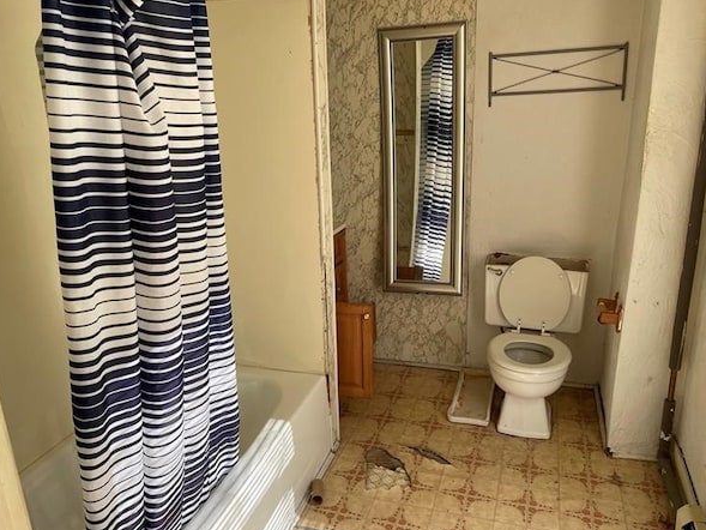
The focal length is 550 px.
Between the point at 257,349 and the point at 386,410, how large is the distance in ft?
2.61

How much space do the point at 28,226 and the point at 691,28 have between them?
7.36 ft

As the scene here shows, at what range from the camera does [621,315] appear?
2194 mm

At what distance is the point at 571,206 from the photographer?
2696mm

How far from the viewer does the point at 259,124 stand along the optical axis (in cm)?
212

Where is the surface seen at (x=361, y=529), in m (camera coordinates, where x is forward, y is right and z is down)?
(1.98, 0.03, 0.96)

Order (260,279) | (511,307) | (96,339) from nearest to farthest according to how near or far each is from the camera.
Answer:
1. (96,339)
2. (260,279)
3. (511,307)

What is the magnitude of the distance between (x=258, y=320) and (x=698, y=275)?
1731 mm

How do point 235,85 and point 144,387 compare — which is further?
point 235,85

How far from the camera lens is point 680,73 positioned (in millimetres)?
1895

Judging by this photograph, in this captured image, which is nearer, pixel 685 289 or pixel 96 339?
pixel 96 339

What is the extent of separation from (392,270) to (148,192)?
2.08 meters

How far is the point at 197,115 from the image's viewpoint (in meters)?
1.23

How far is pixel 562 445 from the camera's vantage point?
7.99 ft

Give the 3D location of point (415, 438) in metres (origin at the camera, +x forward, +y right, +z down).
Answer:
(2.53, 0.29, 0.81)

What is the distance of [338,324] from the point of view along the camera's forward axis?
248 centimetres

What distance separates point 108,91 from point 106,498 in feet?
2.66

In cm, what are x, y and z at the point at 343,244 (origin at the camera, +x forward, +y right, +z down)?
(297, -5, -11)

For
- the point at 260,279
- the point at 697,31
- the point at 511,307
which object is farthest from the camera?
the point at 511,307

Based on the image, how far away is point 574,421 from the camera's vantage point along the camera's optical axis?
262 centimetres

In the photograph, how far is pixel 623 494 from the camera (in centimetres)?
211

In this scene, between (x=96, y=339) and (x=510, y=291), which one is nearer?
(x=96, y=339)

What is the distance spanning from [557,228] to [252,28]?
1724 mm
